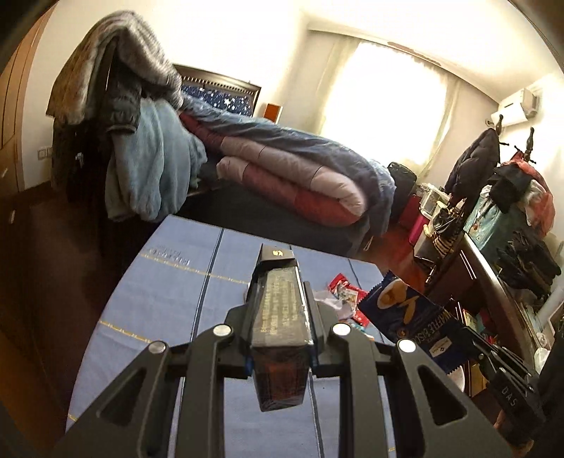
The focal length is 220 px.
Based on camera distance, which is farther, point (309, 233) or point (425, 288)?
point (425, 288)

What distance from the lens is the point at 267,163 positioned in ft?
2.283

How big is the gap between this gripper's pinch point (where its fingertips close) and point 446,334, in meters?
0.169

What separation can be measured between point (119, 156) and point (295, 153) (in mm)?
526

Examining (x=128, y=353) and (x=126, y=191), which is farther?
(x=126, y=191)

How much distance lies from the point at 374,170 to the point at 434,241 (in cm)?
162.4

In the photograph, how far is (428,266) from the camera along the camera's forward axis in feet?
5.956

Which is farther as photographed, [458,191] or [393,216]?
[393,216]

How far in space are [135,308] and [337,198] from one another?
563 millimetres

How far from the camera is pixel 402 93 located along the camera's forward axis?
2201 mm

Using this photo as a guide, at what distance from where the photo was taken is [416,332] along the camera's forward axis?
0.563ft

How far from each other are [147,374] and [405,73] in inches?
139.58

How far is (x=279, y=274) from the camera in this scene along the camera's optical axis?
111 mm

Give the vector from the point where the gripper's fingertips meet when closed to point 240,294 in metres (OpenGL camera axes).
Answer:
(-0.071, -0.066, -0.223)

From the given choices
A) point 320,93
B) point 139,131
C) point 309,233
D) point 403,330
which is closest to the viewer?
point 403,330

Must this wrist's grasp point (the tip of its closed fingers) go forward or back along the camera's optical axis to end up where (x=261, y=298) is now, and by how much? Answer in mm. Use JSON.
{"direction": "back", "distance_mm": 38}

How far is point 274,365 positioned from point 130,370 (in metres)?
0.050

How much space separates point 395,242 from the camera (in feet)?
7.068

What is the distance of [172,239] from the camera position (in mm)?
408

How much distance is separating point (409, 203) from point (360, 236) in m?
2.318

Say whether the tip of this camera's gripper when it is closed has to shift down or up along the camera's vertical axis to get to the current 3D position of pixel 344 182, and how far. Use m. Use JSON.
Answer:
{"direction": "up", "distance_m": 0.184}

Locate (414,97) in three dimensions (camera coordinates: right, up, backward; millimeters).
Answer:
(1815, 1900, -2145)

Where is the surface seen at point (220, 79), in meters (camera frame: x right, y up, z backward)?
(-0.712, 1.762, -1.935)

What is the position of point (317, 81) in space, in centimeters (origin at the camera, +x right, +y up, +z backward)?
(54.0, 238.2, -272.7)

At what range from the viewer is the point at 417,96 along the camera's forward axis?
211.0 cm

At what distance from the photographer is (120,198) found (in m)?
0.462

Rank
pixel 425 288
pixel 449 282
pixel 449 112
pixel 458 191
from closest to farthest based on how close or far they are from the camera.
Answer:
pixel 449 282 → pixel 458 191 → pixel 425 288 → pixel 449 112
